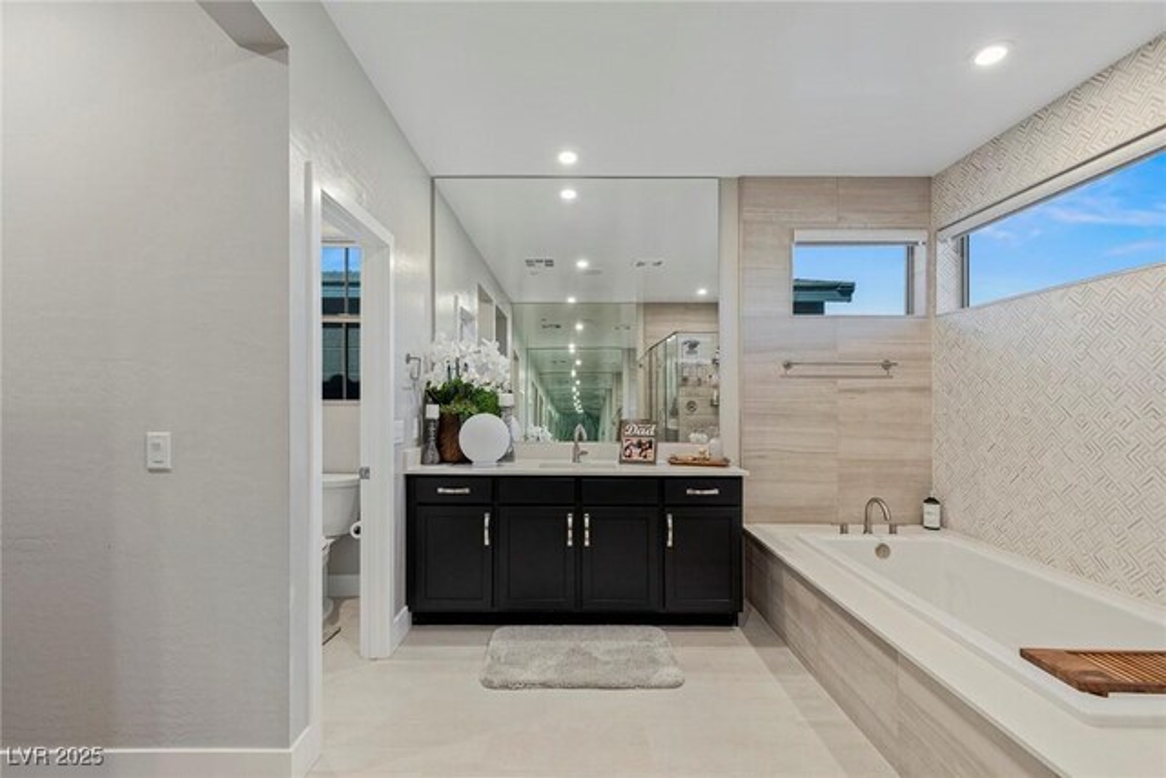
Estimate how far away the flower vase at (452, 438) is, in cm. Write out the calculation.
Opposite edges: (451, 413), (453, 464)
True span ≈ 29.0 cm
Apparent span = √((453 − 451)² + (464 − 413)²) = 51 px
Focal length ≈ 630 px
Depth = focal length × true span / apparent span = 630 × 29.0 / 51 = 358.2 cm
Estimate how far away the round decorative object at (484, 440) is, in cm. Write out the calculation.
Opposite edges: (484, 413), (484, 466)
True span ≈ 29.5 cm
Apparent span = 466 − 413 = 53 px
Depth = focal length × true span / apparent span = 630 × 29.5 / 53 = 350.7 cm
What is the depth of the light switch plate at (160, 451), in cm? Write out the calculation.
Opposite edges: (158, 431), (158, 472)
True span ≈ 12.7 cm
Apparent span = 472 − 431 = 41 px
Depth = focal length × true span / apparent span = 630 × 12.7 / 41 = 195.1 cm
